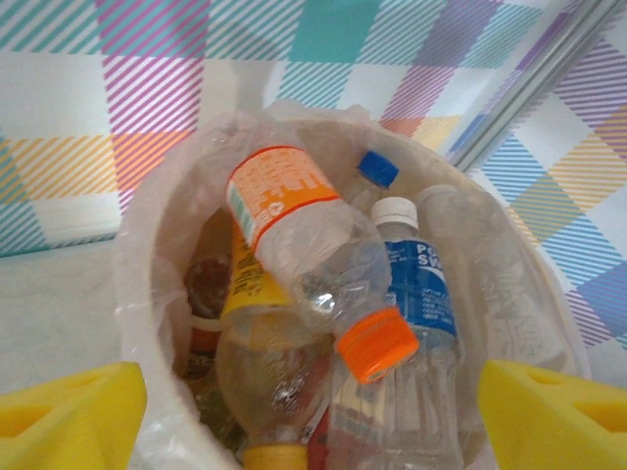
Which one is deeper in the image, the pinkish liner at (147, 294) or point (366, 175)?

Point (366, 175).

Compute the depth of point (406, 400) in camera coordinates. Measure in centimeters. No need to be exact. Say it as you would aloud.

Eighteen centimetres.

How far off is the blue-labelled bottle at (419, 290) from whoever took this picture (centimeters)? No need to be exact. Say it as you would aloud.

Twenty centimetres.

What's the straight distance from point (405, 339) over to the blue cap at (378, 168) (centimeters)? No need to be exact. Say it as you would aloud.

Seventeen centimetres.

how far between the blue-labelled bottle at (419, 290) and the pinkish liner at (147, 294)
Measure in centimeters. No need to be exact. Say it as you would aloud.

Thirteen centimetres.

Where along the depth axis is the orange-labelled bottle at (293, 230), counting from the camera (centimeters)? No need to be exact. Say it as you would aloud.

Seventeen centimetres.

